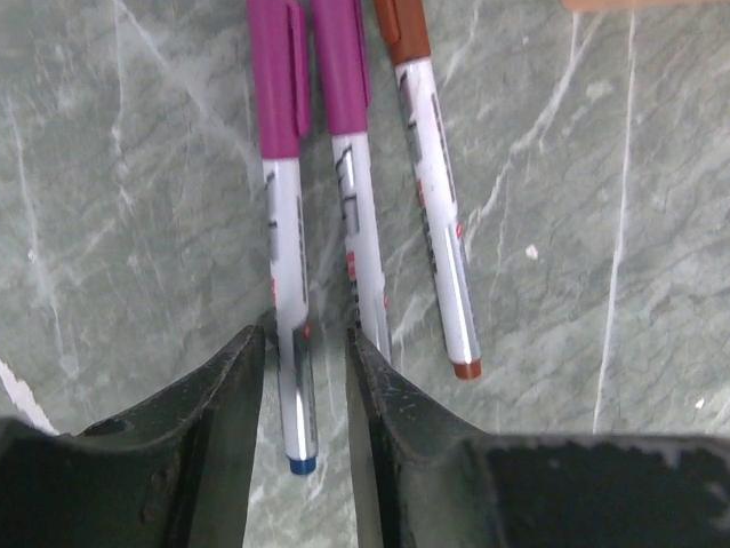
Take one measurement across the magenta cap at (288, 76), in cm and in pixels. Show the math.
True size ≈ 1.3 cm
Edge pixels: (255, 80), (307, 75)
Size in the image = √((307 − 255)² + (80 − 75)²) = 52 px
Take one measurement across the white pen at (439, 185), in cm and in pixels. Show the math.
True size ≈ 1.0 cm
Edge pixels: (417, 190), (453, 183)
Size in the image = √((453 − 417)² + (190 − 183)²) = 37 px
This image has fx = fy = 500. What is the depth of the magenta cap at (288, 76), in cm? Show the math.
Distance from the camera = focal length × true size / size in the image = 500 × 1.3 / 52 = 12.5 cm
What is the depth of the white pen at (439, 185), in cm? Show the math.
Distance from the camera = focal length × true size / size in the image = 500 × 1.0 / 37 = 13.5 cm
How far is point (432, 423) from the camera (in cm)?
7.5
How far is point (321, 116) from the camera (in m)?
0.140
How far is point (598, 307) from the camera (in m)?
0.176
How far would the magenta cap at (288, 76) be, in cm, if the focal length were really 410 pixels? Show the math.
Distance from the camera = focal length × true size / size in the image = 410 × 1.3 / 52 = 10.2 cm
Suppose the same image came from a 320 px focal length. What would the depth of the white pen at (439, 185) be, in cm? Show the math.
Distance from the camera = focal length × true size / size in the image = 320 × 1.0 / 37 = 8.6 cm
